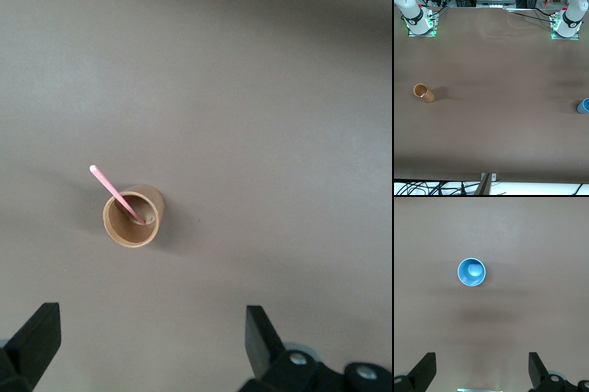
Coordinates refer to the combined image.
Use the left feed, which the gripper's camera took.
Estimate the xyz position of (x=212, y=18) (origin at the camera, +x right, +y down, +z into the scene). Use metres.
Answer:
(0.026, -0.299, 0.532)

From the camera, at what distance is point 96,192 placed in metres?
0.56

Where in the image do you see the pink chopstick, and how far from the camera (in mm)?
(114, 190), 416 mm

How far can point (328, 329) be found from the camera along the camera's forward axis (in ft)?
2.02

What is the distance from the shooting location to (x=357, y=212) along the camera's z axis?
58.7 cm

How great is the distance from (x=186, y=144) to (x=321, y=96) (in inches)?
9.67

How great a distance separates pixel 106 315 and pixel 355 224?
19.54 inches

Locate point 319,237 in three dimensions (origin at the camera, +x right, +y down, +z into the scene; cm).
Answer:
(22.6, 7.6, 59.1)

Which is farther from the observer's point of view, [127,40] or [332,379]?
[127,40]

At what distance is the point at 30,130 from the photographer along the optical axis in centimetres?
54.6

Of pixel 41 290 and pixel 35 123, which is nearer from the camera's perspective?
pixel 35 123

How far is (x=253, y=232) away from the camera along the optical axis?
585mm

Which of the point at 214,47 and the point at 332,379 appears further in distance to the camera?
the point at 214,47

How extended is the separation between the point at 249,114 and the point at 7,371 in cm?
52.3

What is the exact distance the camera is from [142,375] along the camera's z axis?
618mm

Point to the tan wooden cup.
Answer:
[129, 218]

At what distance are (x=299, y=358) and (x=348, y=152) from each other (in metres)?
0.54

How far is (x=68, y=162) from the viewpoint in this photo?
0.56m

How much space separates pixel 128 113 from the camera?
54.8 cm
